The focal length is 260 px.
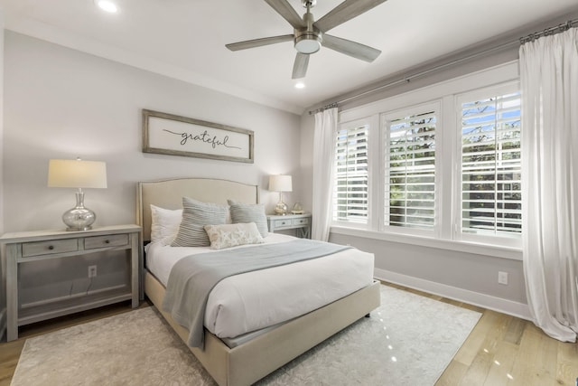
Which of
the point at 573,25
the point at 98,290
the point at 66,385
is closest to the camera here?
the point at 66,385

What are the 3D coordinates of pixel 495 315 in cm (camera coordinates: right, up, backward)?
(202, -120, -255)

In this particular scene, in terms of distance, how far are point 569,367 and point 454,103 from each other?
8.22ft

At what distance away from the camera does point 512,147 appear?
258 cm

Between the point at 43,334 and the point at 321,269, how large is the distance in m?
2.42

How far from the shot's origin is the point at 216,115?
12.4ft

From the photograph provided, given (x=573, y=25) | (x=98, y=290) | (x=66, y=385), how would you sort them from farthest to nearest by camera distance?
(x=98, y=290)
(x=573, y=25)
(x=66, y=385)

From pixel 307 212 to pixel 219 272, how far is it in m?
3.10

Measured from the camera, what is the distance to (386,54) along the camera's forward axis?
2.98 metres

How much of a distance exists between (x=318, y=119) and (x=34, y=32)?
352 centimetres

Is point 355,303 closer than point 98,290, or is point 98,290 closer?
point 355,303

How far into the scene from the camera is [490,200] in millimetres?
2689

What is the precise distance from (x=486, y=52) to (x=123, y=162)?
4.15 meters

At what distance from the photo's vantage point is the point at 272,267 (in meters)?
1.92

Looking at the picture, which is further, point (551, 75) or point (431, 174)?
point (431, 174)

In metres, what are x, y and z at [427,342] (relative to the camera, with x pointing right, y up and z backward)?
(1.12, -1.21, -2.12)

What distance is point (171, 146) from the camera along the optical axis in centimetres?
337

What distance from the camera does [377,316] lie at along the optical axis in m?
2.54

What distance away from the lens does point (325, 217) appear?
4.27 meters

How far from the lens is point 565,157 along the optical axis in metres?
2.22

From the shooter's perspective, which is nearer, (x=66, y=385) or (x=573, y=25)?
(x=66, y=385)

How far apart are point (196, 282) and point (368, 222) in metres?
2.73

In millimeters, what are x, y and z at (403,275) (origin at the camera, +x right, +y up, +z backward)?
(1506, -1083, -3445)
